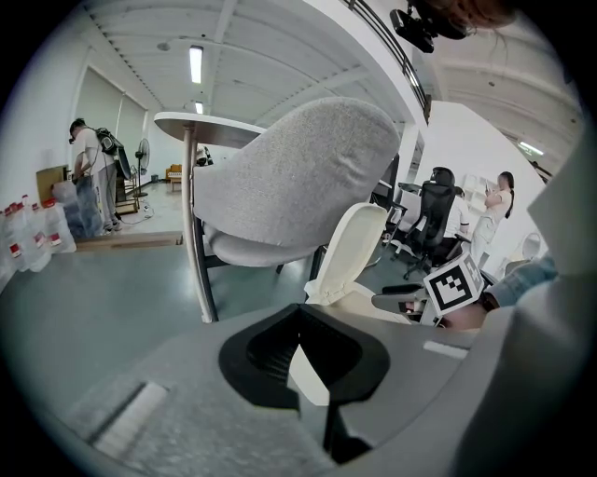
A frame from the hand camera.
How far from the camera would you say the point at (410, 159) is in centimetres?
about 220.1cm

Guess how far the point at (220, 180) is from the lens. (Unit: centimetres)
about 21.0cm

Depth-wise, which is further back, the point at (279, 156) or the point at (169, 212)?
the point at (169, 212)

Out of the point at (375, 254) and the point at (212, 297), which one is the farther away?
the point at (375, 254)

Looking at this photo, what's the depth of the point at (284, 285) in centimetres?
about 88.2cm

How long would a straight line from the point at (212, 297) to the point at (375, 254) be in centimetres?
about 176.2cm

